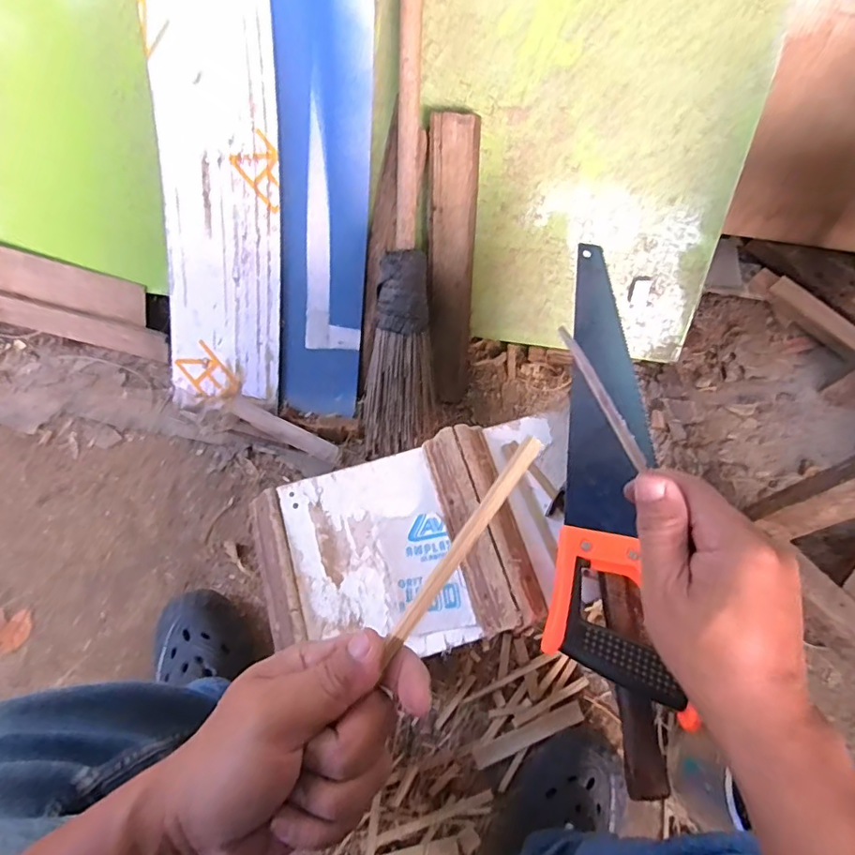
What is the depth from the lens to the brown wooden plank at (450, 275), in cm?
74.8
